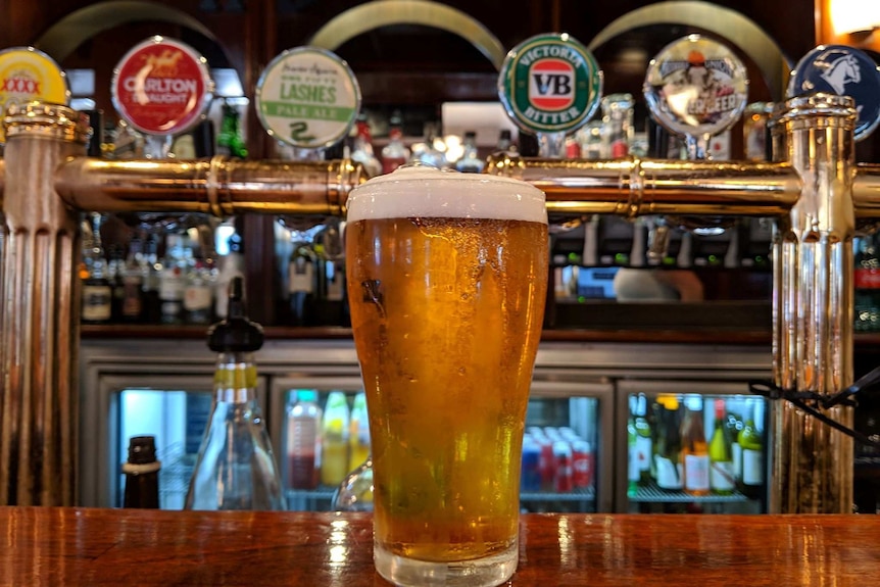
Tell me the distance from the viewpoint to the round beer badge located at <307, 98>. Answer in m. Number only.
0.947

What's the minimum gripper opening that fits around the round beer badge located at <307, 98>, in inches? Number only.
4.0

